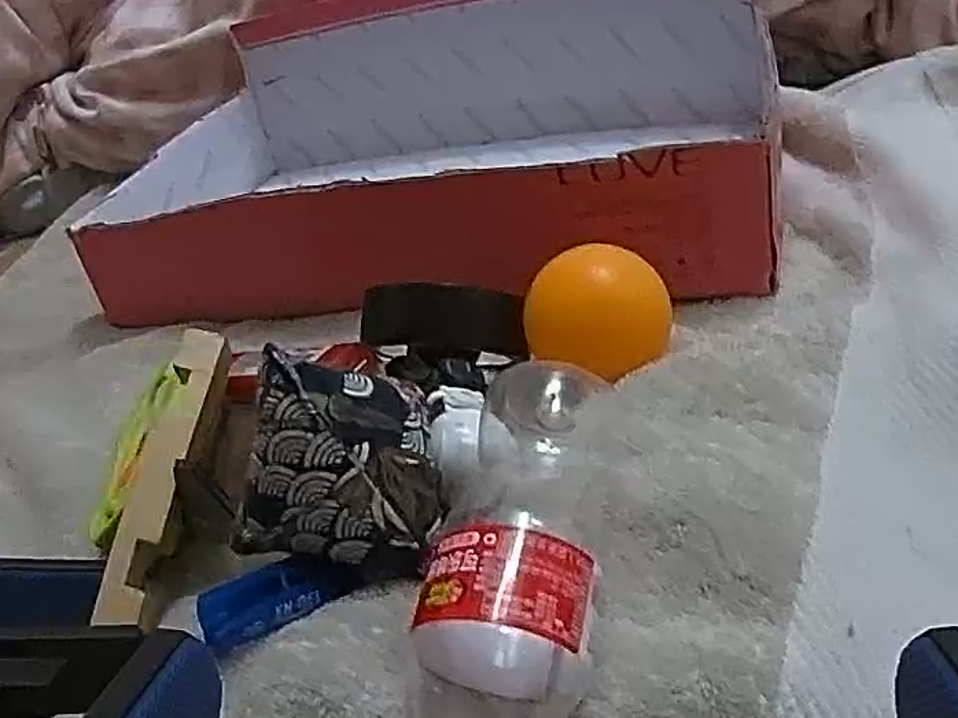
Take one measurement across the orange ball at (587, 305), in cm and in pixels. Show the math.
Actual size ~ 3.9 cm
Edge pixels: (529, 286), (670, 332)
Size in the image = sqrt((670 - 529)**2 + (332 - 286)**2) = 148 px
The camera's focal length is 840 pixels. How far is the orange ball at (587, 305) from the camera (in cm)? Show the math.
Distance = focal length * actual size / size in the image = 840 * 3.9 / 148 = 22.1 cm
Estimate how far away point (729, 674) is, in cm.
14.4
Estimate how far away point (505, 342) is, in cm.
22.4
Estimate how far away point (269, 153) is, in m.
0.449
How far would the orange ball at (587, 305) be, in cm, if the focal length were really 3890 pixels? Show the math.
Distance = focal length * actual size / size in the image = 3890 * 3.9 / 148 = 102.5 cm
